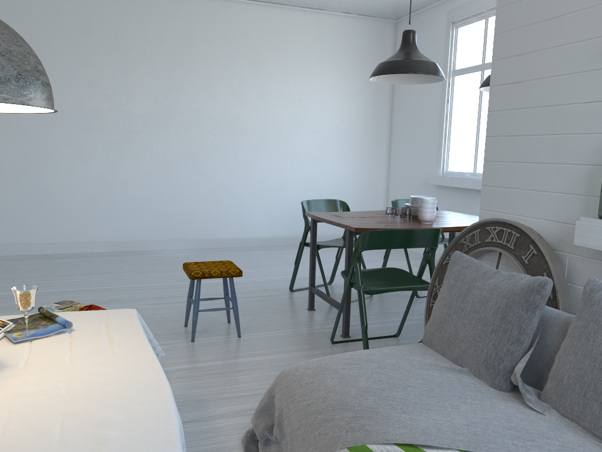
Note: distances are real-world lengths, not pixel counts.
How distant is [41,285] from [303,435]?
4.48 meters

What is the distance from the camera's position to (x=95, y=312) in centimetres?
243

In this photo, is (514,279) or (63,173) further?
(63,173)

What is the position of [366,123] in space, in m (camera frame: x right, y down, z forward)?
(1.09, -1.85, 8.64)

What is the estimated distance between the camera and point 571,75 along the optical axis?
8.51 ft

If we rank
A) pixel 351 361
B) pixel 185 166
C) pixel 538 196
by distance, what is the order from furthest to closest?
pixel 185 166 > pixel 538 196 > pixel 351 361

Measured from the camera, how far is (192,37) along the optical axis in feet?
24.5

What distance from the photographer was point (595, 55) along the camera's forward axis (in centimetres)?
246

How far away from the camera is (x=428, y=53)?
7.73m

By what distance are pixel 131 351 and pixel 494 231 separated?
83.2 inches

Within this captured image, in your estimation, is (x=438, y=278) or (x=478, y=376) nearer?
(x=478, y=376)

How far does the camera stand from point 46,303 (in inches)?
194

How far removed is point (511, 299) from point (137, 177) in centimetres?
631

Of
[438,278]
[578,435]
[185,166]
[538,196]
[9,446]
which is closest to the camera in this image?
[9,446]

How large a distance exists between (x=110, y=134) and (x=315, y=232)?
3967 millimetres

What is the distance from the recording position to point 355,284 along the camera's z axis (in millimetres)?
3718

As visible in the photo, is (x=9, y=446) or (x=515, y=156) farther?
(x=515, y=156)

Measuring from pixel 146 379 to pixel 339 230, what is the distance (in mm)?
7143

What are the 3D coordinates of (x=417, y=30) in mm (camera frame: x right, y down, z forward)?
(1778, -3130, 7984)

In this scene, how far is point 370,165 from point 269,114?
6.33 ft

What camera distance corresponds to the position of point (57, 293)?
17.3 ft

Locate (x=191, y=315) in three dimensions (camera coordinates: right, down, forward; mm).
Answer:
(-993, 721, 4722)

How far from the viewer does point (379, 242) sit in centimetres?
351
